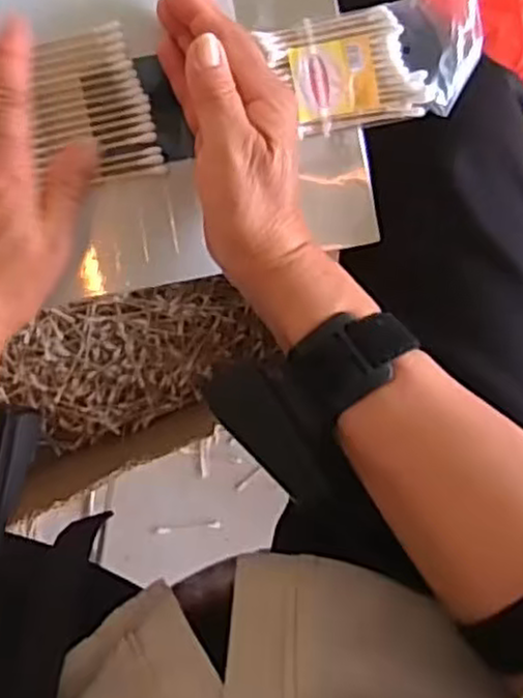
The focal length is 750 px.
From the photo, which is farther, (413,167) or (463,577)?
(413,167)

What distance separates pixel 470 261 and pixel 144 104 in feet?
0.629

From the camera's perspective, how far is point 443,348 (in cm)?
41.1

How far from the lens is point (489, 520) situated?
0.310m

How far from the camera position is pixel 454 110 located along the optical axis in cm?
39.7

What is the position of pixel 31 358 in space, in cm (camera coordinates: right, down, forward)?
(-25.2, 0.8, 81.9)

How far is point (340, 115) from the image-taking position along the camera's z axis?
0.391 meters

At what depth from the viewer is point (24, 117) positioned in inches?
13.34

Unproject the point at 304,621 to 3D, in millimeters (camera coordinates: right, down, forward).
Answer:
(17, 109, 343)

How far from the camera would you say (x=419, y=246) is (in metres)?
0.410

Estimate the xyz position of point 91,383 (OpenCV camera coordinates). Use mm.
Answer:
(-183, 33, 813)

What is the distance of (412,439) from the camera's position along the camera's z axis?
1.072 feet

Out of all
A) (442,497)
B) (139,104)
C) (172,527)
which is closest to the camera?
(442,497)

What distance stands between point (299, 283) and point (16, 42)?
178 millimetres

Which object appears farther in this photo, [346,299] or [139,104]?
[139,104]

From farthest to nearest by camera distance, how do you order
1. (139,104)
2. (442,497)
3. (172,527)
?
(172,527)
(139,104)
(442,497)

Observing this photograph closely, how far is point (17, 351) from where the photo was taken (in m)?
0.818

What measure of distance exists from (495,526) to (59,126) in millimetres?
277

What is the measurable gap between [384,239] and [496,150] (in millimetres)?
77

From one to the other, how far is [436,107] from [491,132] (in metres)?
0.037

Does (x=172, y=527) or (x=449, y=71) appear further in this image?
(x=172, y=527)

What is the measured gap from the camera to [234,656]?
1.115 ft

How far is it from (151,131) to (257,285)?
0.379ft
